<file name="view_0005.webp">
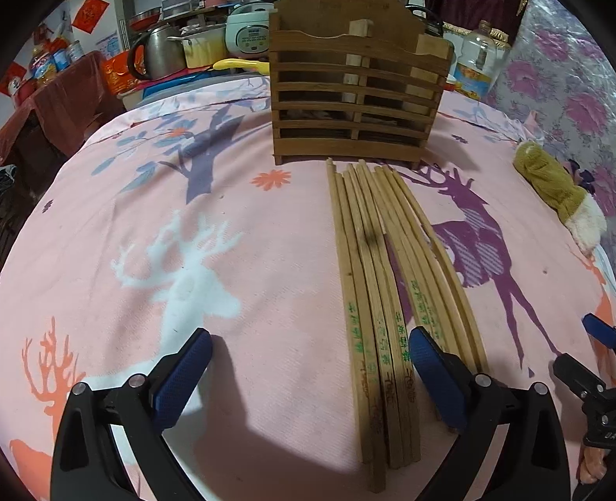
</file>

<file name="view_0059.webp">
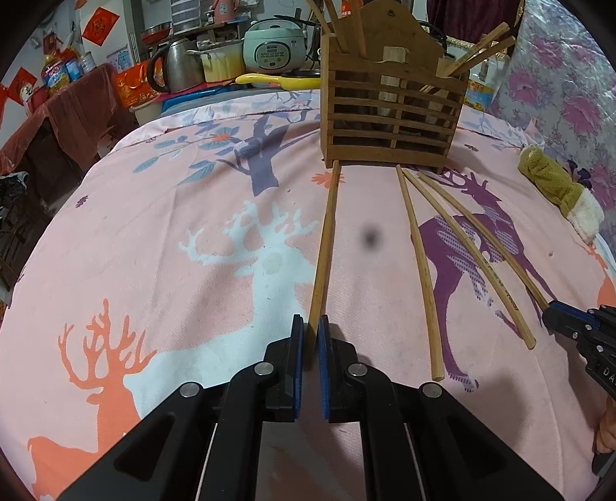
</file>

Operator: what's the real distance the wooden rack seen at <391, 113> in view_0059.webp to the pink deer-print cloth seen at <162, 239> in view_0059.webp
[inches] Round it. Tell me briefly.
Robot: About 9 inches.
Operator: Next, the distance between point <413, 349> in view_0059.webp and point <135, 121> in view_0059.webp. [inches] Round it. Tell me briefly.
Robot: Looks like 92 inches.
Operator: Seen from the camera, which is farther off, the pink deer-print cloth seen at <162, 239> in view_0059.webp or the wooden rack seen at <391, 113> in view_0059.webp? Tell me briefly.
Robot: Farther: the wooden rack
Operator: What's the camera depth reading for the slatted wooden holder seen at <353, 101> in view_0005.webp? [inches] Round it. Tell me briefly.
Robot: Approximately 7 inches.
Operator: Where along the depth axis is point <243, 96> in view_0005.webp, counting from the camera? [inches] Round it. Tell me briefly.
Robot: 12 inches from the camera.
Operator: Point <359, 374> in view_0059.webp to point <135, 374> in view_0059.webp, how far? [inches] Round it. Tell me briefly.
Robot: Estimated: 5 inches.
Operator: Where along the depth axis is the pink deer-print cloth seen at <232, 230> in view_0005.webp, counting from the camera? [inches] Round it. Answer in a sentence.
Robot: It's about 6 inches away.
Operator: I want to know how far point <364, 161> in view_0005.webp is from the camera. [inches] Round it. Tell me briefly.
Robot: Maybe 8 inches.
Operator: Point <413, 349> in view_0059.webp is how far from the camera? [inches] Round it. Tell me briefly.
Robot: Roughly 5 inches.
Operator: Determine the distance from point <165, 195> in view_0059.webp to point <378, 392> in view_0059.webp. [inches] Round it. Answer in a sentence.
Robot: It comes to 9 inches.
